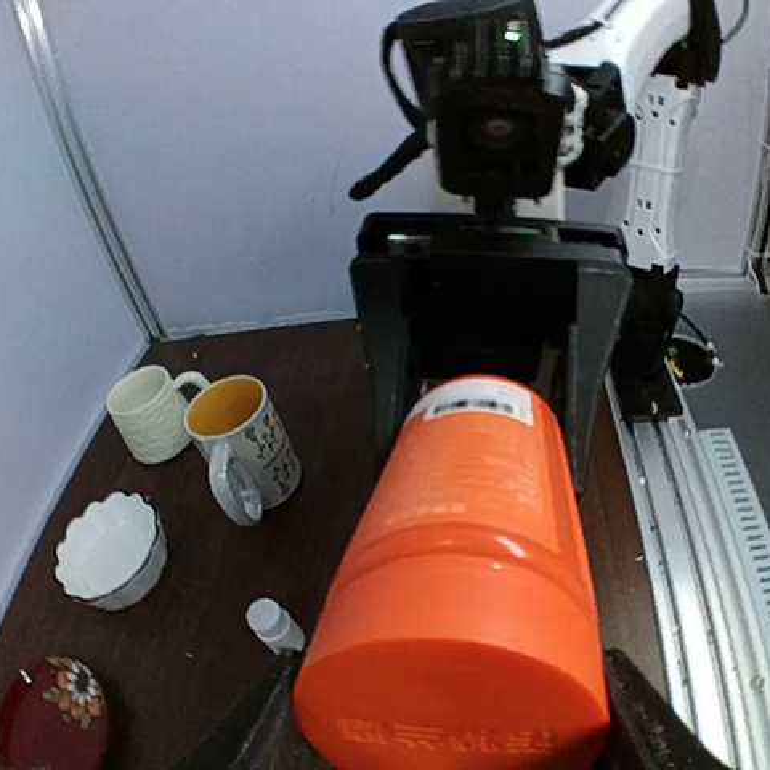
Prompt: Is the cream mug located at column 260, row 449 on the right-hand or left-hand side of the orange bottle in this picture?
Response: left

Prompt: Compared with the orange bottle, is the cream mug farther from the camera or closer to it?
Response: farther

